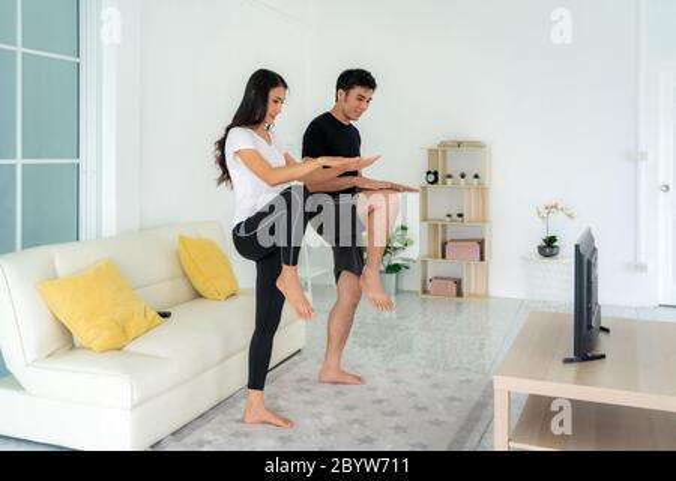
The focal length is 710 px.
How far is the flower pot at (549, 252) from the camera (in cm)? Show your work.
Opposite edges: (537, 250), (559, 251)
Physical size ≈ 18.4 cm
Size in the image = sqrt((559 - 537)^2 + (251 - 250)^2) = 22 px
Depth = focal length * physical size / size in the image = 710 * 18.4 / 22 = 593.8 cm
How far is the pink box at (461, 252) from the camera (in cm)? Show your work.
Opposite edges: (444, 250), (483, 250)
Physical size ≈ 33.1 cm
Size in the image = 483 - 444 = 39 px
Depth = focal length * physical size / size in the image = 710 * 33.1 / 39 = 602.6 cm
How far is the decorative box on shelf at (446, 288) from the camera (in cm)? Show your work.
Opposite edges: (428, 286), (461, 288)
Physical size ≈ 28.4 cm
Size in the image = sqrt((461 - 428)^2 + (288 - 286)^2) = 33 px
Depth = focal length * physical size / size in the image = 710 * 28.4 / 33 = 611.0 cm
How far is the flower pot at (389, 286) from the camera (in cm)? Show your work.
Opposite edges: (391, 272), (391, 297)
Physical size ≈ 21.2 cm
Size in the image = 297 - 272 = 25 px
Depth = focal length * physical size / size in the image = 710 * 21.2 / 25 = 602.1 cm
